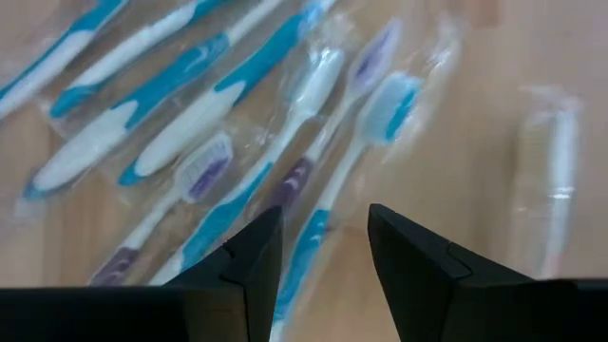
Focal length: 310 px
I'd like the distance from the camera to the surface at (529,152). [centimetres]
12.9 cm.
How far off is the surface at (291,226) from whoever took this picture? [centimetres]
12.9 cm.
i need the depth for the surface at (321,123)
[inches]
5.2 in.
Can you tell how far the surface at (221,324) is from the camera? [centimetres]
4.5 cm.
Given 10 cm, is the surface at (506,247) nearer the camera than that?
No.
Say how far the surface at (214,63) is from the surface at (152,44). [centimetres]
2.9 cm.
